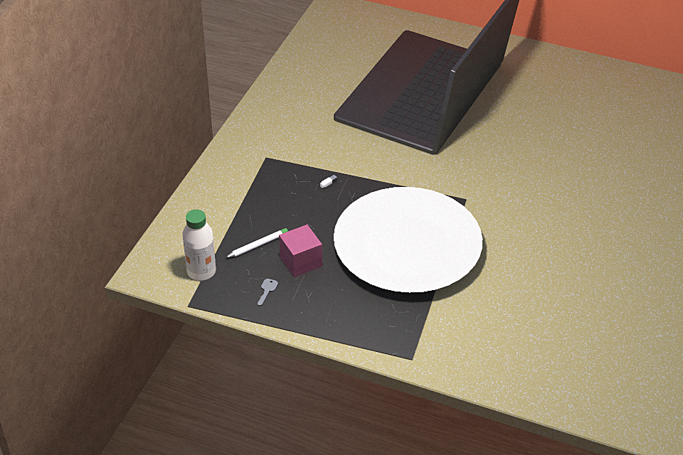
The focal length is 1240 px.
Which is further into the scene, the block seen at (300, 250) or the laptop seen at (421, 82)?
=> laptop
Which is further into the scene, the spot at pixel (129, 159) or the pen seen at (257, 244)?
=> spot at pixel (129, 159)
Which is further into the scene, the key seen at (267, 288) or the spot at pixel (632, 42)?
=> spot at pixel (632, 42)
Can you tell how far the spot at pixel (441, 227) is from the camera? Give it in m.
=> 2.03
